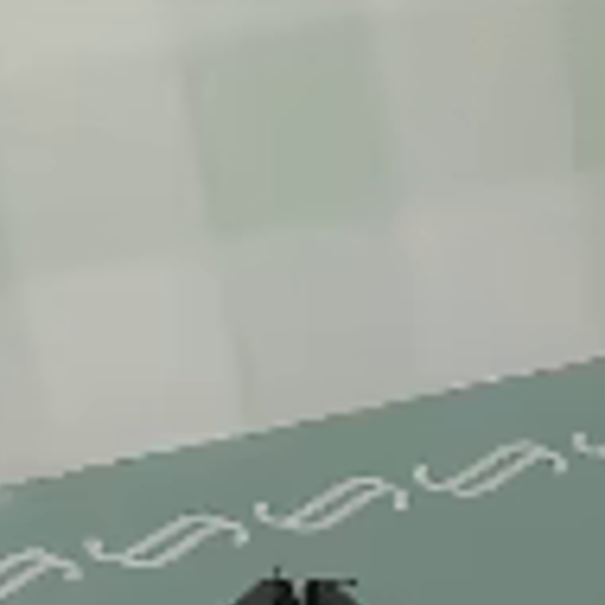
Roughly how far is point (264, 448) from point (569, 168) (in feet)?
0.28

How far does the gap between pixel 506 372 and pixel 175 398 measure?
0.230ft

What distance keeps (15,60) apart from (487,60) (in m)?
0.09

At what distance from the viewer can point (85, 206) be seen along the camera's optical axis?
0.997ft

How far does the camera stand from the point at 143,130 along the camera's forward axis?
11.99 inches

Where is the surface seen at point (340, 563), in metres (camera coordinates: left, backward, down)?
(-0.008, -0.319, 0.055)

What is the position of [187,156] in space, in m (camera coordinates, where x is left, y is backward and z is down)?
(0.023, -0.306, -0.029)

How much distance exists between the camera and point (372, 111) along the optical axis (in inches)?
12.30

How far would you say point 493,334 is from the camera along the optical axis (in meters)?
0.32

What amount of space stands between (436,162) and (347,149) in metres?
0.02

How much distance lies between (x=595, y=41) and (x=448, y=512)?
103 millimetres

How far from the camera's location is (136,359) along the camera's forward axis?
308 millimetres

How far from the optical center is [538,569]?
1.074 ft

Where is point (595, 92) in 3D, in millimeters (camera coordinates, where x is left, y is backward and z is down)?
(-61, -320, -44)

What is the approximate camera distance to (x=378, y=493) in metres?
0.32

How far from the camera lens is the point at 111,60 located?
0.30 meters

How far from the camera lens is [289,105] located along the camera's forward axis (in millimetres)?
309

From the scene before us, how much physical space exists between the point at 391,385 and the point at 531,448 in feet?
0.11
